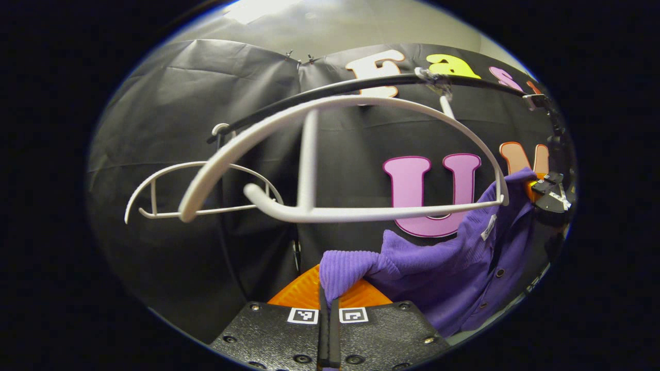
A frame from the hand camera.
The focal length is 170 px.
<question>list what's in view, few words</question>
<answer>white hangers, black rail, purple garment, colorful letters, black backdrop, gripper jaws with markers, another gripper at right</answer>
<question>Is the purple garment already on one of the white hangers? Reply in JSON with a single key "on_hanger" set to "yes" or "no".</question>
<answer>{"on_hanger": "no"}</answer>
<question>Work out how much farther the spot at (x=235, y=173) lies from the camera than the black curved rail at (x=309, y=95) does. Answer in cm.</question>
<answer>22.8 centimetres</answer>
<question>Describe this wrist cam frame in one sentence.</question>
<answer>A gripper holds part of a purple ribbed garment below white plastic hangers, with a black backdrop and colorful letters behind.</answer>
